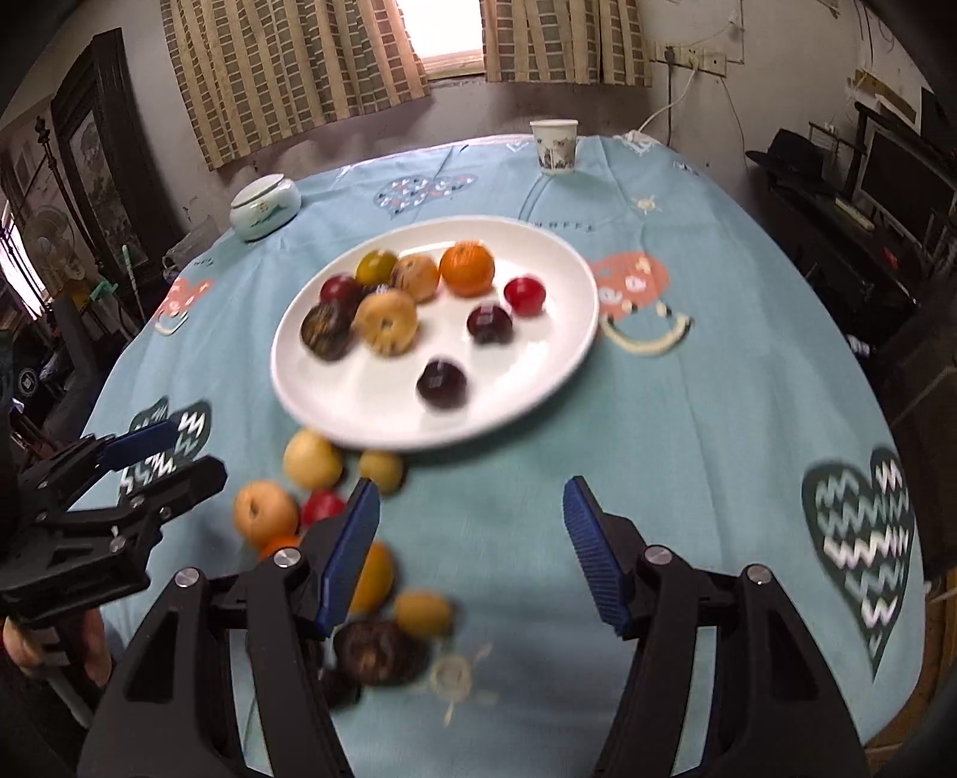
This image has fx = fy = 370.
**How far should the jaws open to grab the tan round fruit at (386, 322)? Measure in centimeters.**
Maybe 4.6 centimeters.

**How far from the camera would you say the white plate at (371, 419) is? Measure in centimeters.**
The camera is 23.9 centimeters from the white plate at (371, 419).

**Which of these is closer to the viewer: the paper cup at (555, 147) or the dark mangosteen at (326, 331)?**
Going with the dark mangosteen.

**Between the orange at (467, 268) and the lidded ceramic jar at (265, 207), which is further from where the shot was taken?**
The lidded ceramic jar, by depth.

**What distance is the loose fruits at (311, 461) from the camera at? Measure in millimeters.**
Maybe 202 millimeters.

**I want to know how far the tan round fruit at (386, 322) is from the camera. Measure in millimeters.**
Approximately 253 millimeters.

